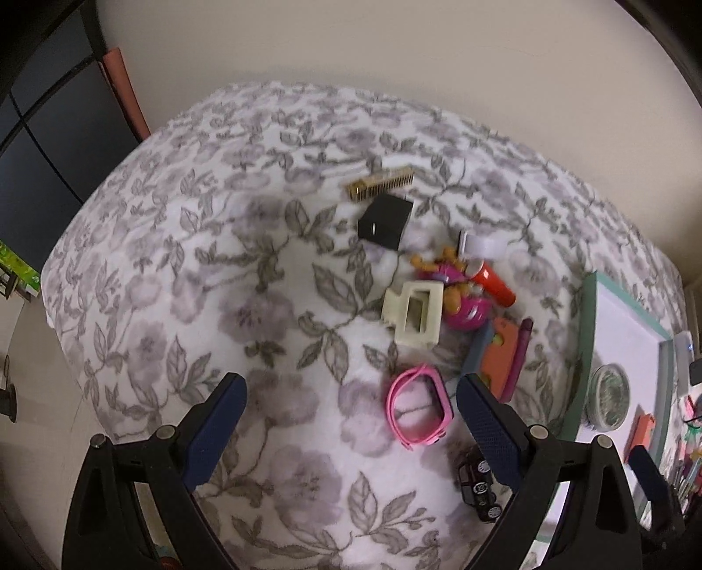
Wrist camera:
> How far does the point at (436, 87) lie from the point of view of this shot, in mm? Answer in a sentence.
The camera is separated from the point at (436, 87) by 367 mm.
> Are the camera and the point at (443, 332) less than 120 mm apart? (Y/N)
N
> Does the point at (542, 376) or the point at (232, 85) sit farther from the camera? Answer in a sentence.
Between the point at (542, 376) and the point at (232, 85), the object deeper in the scene is the point at (232, 85).
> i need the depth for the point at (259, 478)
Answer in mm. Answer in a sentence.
By my estimate, the point at (259, 478) is 178 mm from the camera.
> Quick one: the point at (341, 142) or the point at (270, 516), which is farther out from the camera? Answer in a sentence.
Checking the point at (270, 516) against the point at (341, 142), the farther from the camera turns out to be the point at (341, 142).
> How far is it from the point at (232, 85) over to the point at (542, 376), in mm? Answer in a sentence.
The straight-line distance between the point at (232, 85) and the point at (542, 376) is 882 mm.
